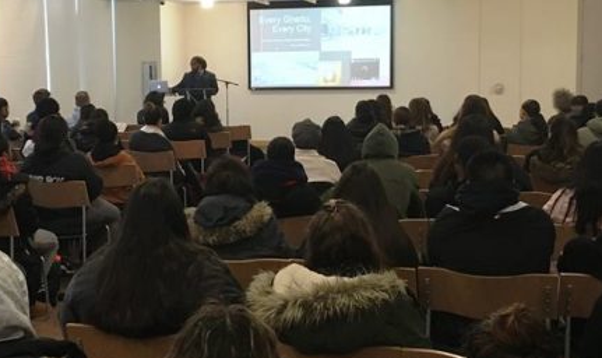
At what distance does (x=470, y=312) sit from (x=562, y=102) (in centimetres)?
673

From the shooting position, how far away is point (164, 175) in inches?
323

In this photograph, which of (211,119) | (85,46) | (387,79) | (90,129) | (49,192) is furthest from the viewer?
(387,79)

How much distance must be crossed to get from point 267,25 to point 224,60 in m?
1.12

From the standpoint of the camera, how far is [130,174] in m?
7.08

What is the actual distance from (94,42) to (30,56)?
236 cm

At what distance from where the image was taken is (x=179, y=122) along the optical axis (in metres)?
9.11

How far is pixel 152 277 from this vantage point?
286 centimetres

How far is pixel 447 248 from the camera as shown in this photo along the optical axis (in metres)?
3.83

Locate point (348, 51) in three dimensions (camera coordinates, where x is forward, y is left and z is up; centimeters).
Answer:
(1734, -87, 236)

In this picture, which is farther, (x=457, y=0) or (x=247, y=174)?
(x=457, y=0)

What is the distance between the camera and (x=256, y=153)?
1090cm

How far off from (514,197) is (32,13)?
10.3 meters

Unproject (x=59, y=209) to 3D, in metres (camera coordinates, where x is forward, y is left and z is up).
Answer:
(6.44, 1.69, -0.21)

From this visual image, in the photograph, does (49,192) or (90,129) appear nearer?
(49,192)

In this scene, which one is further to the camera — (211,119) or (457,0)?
(457,0)

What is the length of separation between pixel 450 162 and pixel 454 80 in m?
11.7

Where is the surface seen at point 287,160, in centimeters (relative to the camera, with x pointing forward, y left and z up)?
(537, 8, 11)

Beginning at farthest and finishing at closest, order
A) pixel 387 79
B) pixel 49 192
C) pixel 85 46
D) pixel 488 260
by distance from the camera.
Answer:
pixel 387 79 → pixel 85 46 → pixel 49 192 → pixel 488 260

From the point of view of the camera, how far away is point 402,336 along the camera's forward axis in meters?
2.59

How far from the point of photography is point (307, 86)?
57.6 feet

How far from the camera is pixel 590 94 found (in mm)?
16595

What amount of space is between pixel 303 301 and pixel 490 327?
27.6 inches
